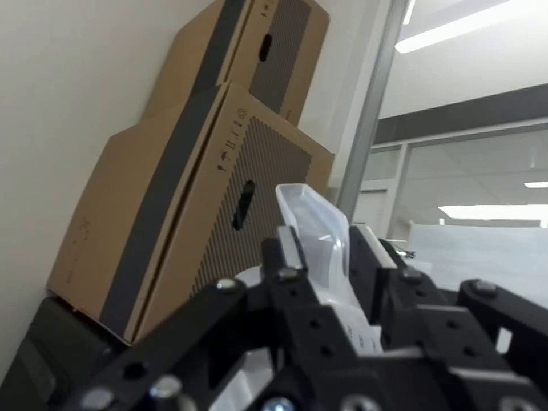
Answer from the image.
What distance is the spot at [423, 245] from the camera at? The camera is 2.75 m from the spot at [423, 245].
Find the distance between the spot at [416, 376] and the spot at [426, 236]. The distance is about 2.83 m.
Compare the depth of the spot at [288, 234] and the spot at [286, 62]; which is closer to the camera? I'd say the spot at [288, 234].
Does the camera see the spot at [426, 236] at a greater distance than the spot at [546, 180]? Yes
